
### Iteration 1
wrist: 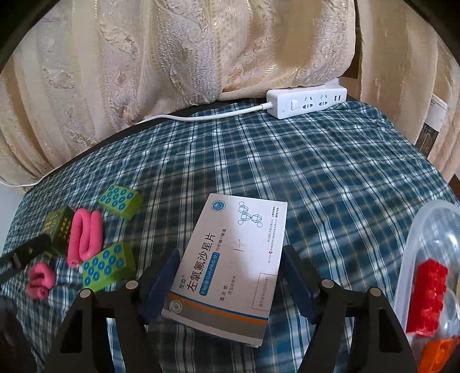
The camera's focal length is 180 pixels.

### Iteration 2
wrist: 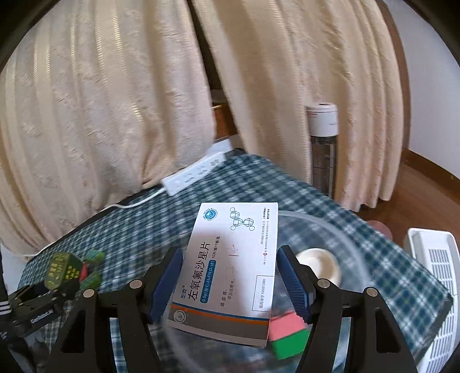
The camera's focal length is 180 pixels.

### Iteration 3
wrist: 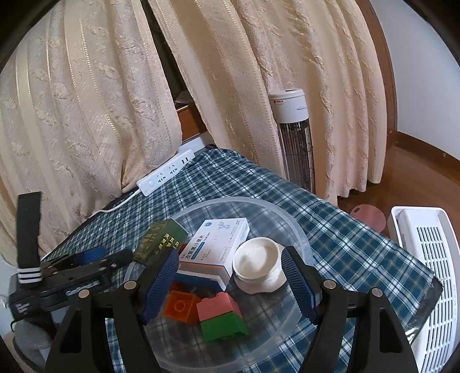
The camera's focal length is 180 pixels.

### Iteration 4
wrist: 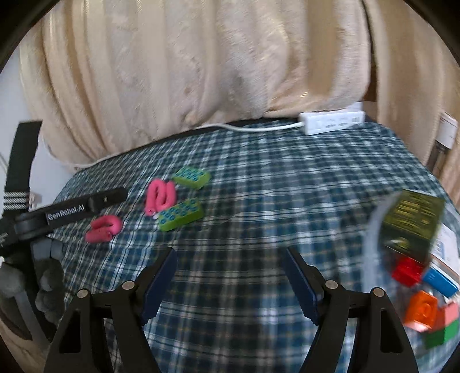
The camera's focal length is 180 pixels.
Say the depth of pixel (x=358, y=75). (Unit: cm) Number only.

23.6

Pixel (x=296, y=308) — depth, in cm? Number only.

11.8

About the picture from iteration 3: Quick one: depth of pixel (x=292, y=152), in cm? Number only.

57.5

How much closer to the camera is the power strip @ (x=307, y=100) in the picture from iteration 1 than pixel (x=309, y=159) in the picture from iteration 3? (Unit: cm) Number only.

35.3

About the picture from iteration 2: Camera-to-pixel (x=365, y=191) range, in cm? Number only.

95.3

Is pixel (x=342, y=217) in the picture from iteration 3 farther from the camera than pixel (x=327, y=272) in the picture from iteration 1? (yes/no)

Yes

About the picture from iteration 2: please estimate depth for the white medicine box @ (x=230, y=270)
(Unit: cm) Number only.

9.6

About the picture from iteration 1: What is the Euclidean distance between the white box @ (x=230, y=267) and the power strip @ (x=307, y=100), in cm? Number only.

28.2

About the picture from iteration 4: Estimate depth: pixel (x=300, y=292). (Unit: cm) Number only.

6.8

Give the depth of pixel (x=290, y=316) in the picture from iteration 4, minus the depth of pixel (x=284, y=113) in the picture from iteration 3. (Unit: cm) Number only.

-37.4

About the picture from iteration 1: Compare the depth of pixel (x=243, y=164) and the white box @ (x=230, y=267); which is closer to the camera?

white box @ (x=230, y=267)

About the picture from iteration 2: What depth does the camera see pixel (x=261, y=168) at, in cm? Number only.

43.2

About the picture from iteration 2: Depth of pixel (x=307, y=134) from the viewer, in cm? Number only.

46.5

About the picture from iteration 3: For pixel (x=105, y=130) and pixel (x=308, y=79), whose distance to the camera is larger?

pixel (x=308, y=79)

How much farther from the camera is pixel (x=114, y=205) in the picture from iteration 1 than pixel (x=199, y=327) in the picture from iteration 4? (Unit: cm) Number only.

4.3

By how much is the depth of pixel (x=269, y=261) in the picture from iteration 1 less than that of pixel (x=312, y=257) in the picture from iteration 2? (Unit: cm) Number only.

7.7

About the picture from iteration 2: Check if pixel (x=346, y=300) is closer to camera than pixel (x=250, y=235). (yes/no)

Yes

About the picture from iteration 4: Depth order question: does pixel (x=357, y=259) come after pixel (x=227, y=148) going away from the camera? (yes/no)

No

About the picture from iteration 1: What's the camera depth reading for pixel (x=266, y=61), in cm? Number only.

27.4

